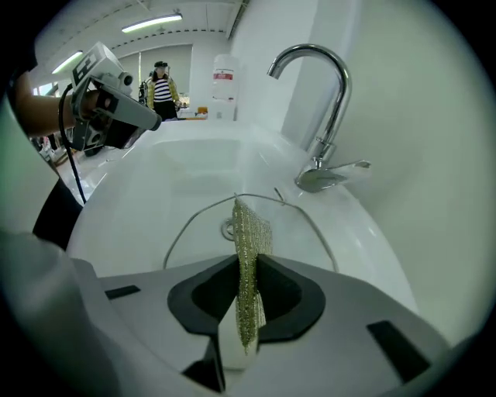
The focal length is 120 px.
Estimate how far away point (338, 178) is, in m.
0.14
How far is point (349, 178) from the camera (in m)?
0.13
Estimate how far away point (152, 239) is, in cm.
23.2
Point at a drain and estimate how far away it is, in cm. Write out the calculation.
Position in the image: (226, 226)
Edge pixels: (226, 219), (227, 239)
Size in pixels = sqrt((227 - 226)**2 + (239 - 219)**2) = 20 px
True size ~ 5.6 cm
Distance from the camera = focal length * true size / size in pixels = 120 * 5.6 / 20 = 33.6 cm
